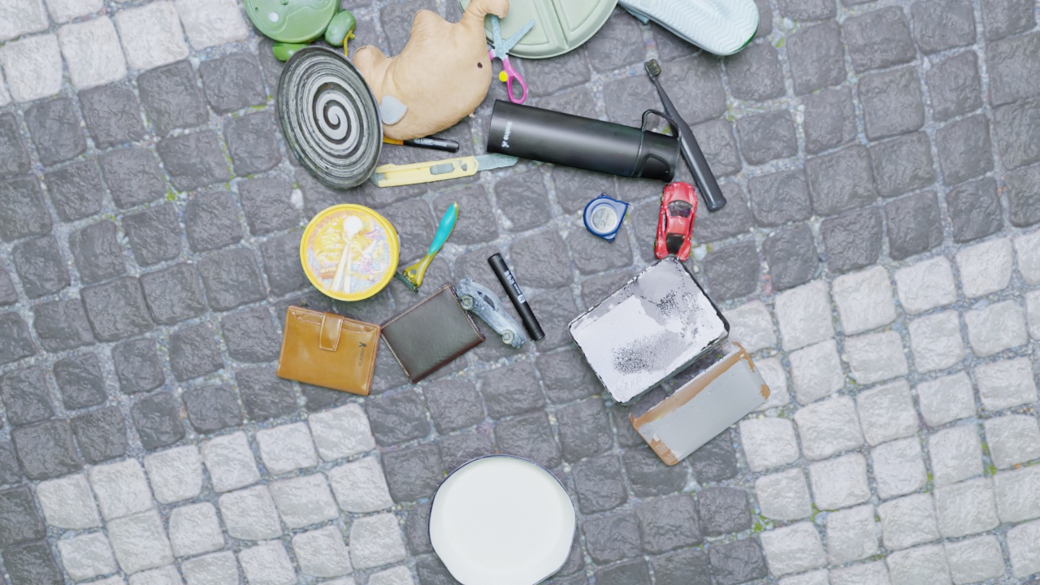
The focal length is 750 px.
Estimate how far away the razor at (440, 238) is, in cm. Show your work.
Edges: (456, 202), (407, 287)
Real span across the line of sight ≈ 13.1 cm
Span in pixels = √((456 − 407)² + (287 − 202)²) = 98 px
Distance from the camera = focal length × real span ÷ span in pixels = 750 × 13.1 ÷ 98 = 100.3 cm
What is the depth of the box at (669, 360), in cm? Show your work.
Edges: (619, 289), (722, 432)
Real span across the line of sight ≈ 23.2 cm
Span in pixels = √((722 − 619)² + (432 − 289)²) = 176 px
Distance from the camera = focal length × real span ÷ span in pixels = 750 × 23.2 ÷ 176 = 98.9 cm
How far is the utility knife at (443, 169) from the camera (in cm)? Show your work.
Edges: (370, 177), (516, 162)
Real span across the line of sight ≈ 19.6 cm
Span in pixels = √((516 − 370)² + (177 − 162)²) = 147 px
Distance from the camera = focal length × real span ÷ span in pixels = 750 × 19.6 ÷ 147 = 100.0 cm
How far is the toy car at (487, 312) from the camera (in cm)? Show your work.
Edges: (457, 284), (526, 341)
Real span across the line of sight ≈ 12.0 cm
Span in pixels = √((526 − 457)² + (341 − 284)²) = 89 px
Distance from the camera = focal length × real span ÷ span in pixels = 750 × 12.0 ÷ 89 = 101.1 cm
